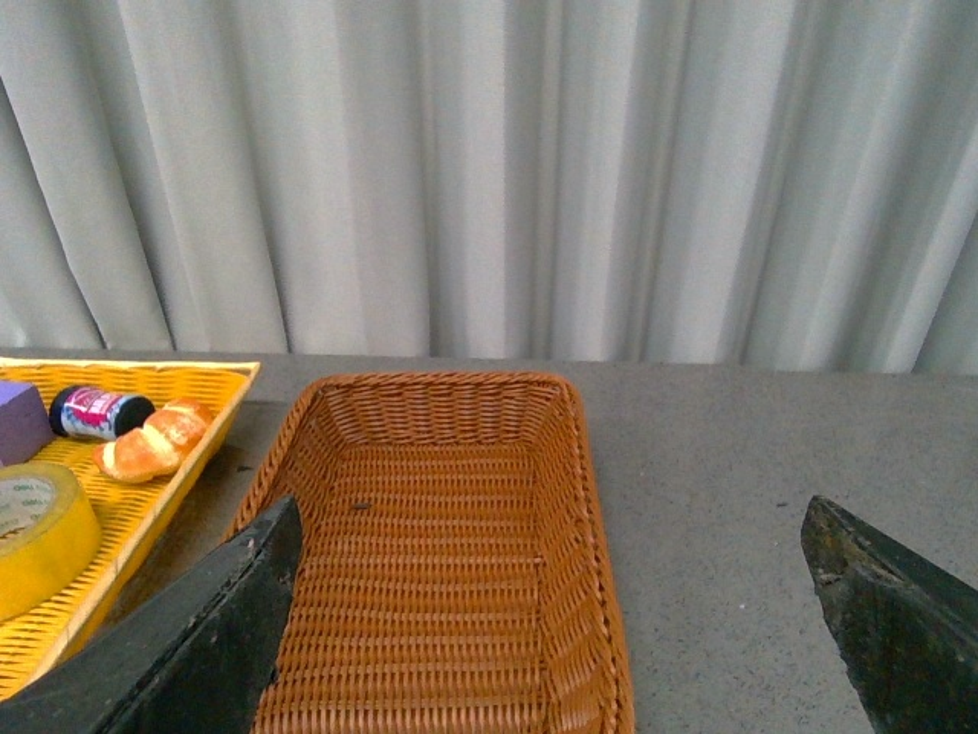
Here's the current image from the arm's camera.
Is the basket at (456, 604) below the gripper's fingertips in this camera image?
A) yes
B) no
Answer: A)
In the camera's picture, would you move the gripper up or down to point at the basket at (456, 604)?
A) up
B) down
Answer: B)
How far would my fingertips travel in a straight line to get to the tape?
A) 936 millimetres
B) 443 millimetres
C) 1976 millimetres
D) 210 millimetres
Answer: B)
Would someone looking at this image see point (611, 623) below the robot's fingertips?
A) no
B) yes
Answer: B)
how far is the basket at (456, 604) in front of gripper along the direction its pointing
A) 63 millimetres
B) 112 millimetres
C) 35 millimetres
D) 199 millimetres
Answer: D)
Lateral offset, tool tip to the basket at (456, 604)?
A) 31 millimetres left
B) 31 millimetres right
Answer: A)
